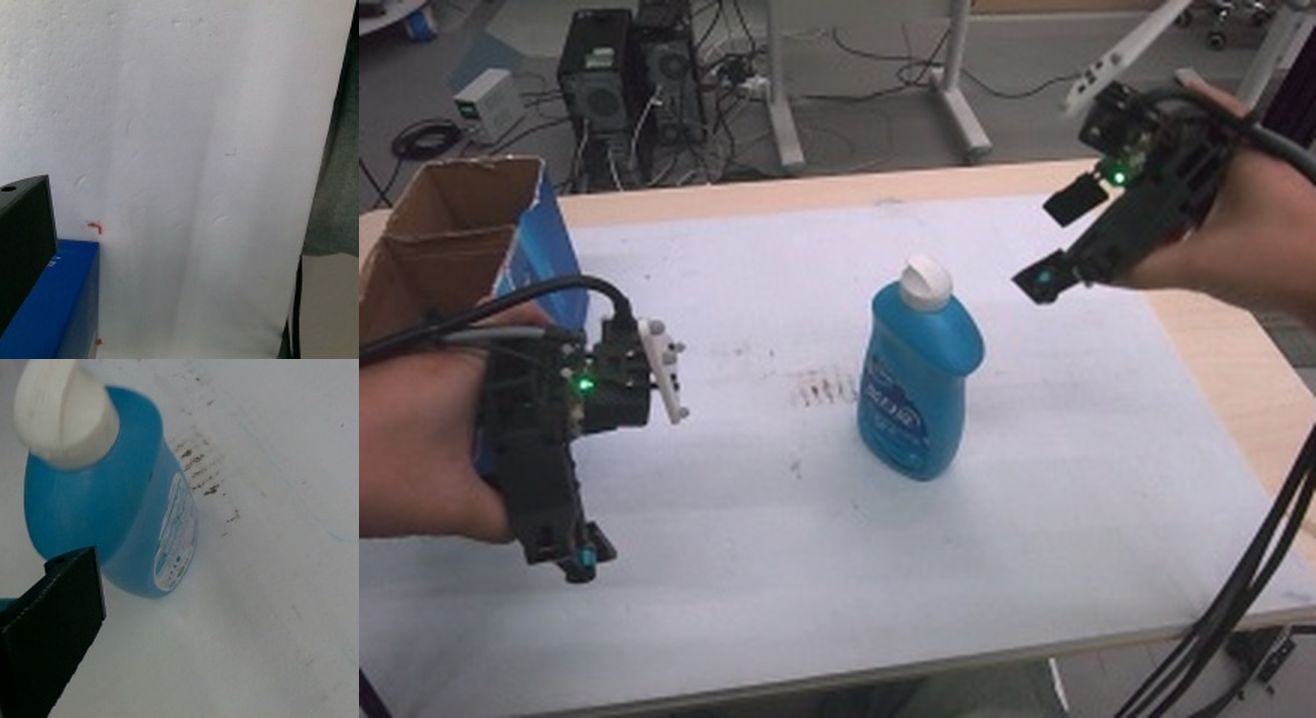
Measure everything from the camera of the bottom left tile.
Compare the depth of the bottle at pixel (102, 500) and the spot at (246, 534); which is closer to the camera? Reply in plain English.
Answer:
Comparing the bottle at pixel (102, 500) with the spot at (246, 534), the nearer to the camera is the bottle at pixel (102, 500).
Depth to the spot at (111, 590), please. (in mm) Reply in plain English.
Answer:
The range from the camera to the spot at (111, 590) is 291 mm.
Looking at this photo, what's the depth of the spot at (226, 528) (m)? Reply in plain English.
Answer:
In this image, the depth of the spot at (226, 528) is roughly 0.288 m.
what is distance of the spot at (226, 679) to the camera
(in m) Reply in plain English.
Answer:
Relative to the camera, the spot at (226, 679) sits at a depth of 0.256 m.
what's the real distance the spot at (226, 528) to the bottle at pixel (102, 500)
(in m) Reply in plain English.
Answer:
Going straight from the spot at (226, 528) to the bottle at pixel (102, 500) covers 0.169 m.
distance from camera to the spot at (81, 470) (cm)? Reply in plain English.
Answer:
In camera coordinates, the spot at (81, 470) has a depth of 12.9 cm.
